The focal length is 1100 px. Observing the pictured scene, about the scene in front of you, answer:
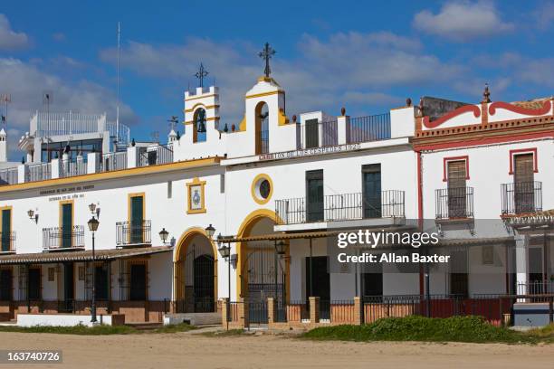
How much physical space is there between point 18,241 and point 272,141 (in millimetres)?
15634

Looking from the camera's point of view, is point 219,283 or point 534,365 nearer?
point 534,365

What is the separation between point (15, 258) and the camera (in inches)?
1806

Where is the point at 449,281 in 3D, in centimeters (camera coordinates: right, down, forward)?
(511, 288, 3262)

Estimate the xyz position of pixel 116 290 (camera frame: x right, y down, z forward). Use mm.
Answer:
(-6374, 4219, 43688)

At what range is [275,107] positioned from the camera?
37.8m

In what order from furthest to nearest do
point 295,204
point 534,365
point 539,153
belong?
point 295,204, point 539,153, point 534,365

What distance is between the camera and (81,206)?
45.0 m

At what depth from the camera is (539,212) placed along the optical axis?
30.3 m

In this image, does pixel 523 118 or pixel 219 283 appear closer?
pixel 523 118

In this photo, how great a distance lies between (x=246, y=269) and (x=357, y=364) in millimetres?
16094

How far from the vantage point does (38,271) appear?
4731 centimetres

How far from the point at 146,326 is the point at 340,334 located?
10.3 meters

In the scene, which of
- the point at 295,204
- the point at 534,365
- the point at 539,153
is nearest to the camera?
the point at 534,365

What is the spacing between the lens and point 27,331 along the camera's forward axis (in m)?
38.6

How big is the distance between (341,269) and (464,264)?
4752 millimetres

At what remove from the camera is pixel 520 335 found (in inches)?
1080

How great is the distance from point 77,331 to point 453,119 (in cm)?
1442

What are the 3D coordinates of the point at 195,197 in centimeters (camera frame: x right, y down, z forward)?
(-301, 48, 4053)

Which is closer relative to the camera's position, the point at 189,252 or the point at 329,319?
the point at 329,319

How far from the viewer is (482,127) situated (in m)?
31.9

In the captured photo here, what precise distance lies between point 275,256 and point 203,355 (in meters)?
11.5

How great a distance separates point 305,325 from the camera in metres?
33.8
